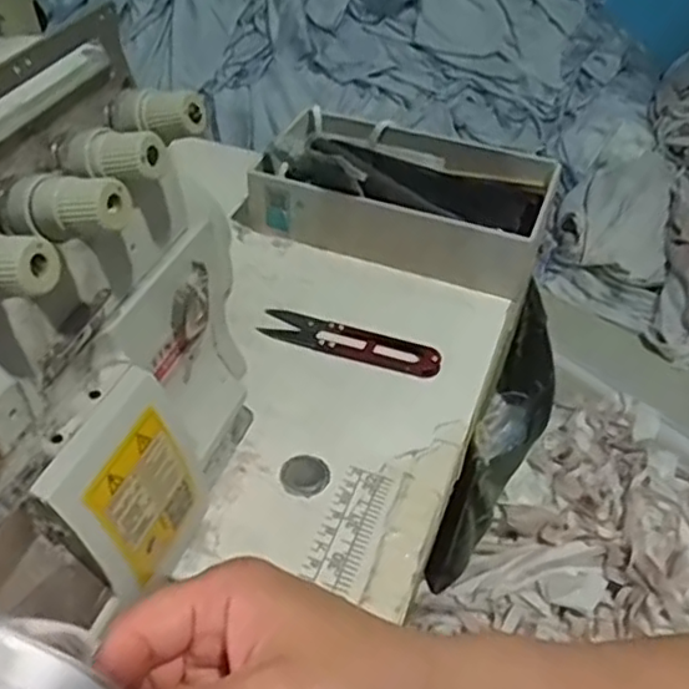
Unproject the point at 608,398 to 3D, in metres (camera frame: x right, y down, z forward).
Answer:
(0.362, 0.073, 1.032)

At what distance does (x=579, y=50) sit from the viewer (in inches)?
77.65

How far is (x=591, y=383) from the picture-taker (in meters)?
1.075

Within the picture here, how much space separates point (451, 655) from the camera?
265 millimetres

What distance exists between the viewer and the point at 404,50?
74.37 inches

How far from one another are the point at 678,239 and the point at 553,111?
533 millimetres

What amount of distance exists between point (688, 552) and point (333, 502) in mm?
567

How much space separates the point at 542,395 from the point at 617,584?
344mm

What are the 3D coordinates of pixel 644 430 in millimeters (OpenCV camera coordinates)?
(406, 116, 1019)

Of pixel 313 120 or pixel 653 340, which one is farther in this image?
pixel 653 340

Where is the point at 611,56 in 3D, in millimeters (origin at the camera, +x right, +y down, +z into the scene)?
(701, -757, 1975)

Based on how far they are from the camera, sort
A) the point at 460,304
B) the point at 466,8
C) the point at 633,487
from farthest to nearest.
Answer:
the point at 466,8
the point at 633,487
the point at 460,304

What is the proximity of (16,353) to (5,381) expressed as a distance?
1.8cm

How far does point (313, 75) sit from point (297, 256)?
145.2cm

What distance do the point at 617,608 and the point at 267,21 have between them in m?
1.544

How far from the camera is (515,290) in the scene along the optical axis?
0.513 m

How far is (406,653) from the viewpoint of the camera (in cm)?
25.5

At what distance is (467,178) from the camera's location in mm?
585

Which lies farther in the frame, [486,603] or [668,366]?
[668,366]

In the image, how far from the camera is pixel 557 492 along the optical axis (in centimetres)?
81.2

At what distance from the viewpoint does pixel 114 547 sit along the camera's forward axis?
29.6 cm

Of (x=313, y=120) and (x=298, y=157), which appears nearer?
(x=298, y=157)

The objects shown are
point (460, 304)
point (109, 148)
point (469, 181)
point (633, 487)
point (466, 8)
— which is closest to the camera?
point (109, 148)
